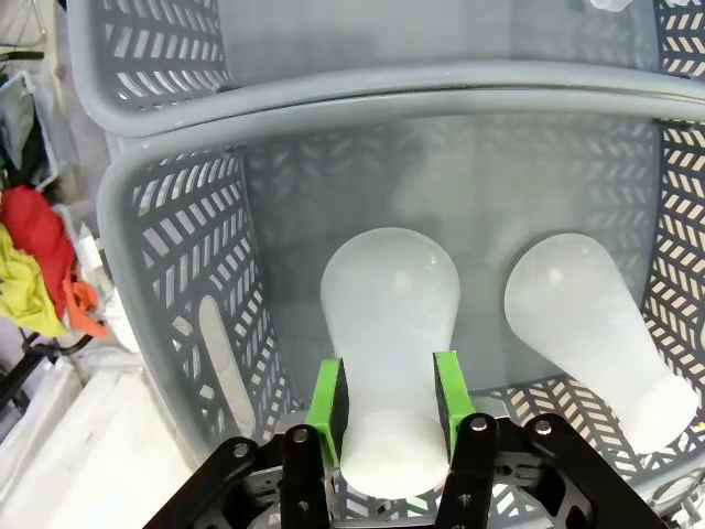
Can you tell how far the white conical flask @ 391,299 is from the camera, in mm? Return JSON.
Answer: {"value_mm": 185}
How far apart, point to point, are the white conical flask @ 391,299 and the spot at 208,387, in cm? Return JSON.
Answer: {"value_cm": 9.2}
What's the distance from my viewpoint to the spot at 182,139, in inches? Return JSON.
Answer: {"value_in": 3.9}
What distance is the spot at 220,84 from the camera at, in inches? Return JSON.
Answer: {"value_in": 7.3}
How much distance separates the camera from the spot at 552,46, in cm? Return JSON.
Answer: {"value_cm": 19.1}
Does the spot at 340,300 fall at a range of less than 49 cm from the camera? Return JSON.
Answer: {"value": true}
